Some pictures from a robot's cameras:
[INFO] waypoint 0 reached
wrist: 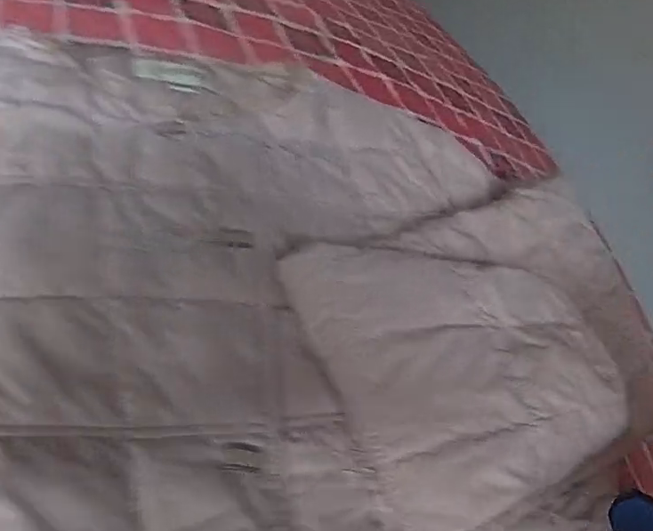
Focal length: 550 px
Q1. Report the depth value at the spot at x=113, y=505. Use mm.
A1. About 152 millimeters.

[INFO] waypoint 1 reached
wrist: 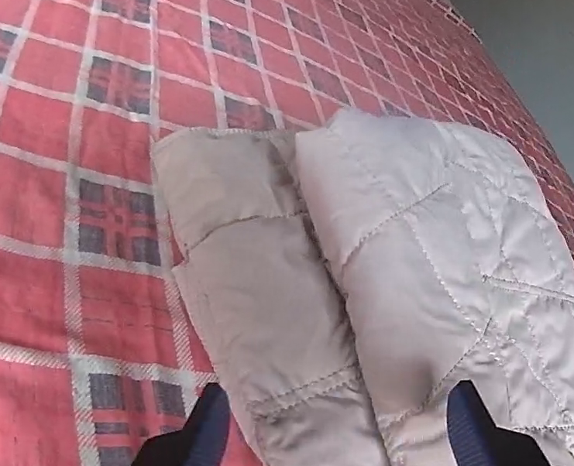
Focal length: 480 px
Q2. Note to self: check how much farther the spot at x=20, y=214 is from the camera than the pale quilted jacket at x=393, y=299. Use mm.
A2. About 41 millimeters.

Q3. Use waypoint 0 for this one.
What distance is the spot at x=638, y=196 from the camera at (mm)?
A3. About 881 millimeters.

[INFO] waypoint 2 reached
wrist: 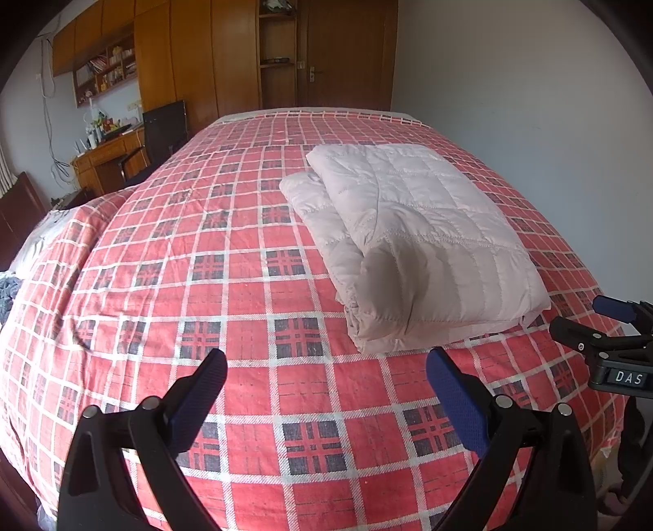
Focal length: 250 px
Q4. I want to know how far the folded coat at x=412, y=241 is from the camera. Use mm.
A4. About 180 millimeters.

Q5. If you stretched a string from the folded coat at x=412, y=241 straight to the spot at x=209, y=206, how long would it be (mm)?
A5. About 345 millimeters.

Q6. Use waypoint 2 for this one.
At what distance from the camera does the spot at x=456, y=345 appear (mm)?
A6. About 216 millimeters.

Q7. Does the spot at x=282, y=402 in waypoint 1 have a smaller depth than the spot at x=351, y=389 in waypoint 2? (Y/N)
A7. Y.

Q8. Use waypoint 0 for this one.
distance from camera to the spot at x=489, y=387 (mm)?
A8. About 283 millimeters.

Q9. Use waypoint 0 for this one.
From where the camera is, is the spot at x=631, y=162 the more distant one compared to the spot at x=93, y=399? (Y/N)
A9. Y.

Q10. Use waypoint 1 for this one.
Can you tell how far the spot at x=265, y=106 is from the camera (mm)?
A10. About 343 millimeters.

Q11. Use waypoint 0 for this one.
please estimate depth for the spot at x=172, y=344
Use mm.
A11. About 202 millimeters.

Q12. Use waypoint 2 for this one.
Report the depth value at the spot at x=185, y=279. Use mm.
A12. About 269 millimeters.

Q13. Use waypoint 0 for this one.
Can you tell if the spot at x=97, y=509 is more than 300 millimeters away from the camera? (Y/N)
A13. N.

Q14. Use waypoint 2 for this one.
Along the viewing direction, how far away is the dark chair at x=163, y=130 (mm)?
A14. About 1524 millimeters.

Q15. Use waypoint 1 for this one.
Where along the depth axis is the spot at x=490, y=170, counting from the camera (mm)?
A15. About 227 millimeters.

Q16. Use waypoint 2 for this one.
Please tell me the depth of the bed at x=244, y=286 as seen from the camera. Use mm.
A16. About 265 millimeters.

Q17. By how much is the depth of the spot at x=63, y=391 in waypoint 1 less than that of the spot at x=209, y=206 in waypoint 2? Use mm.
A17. 221 millimeters.

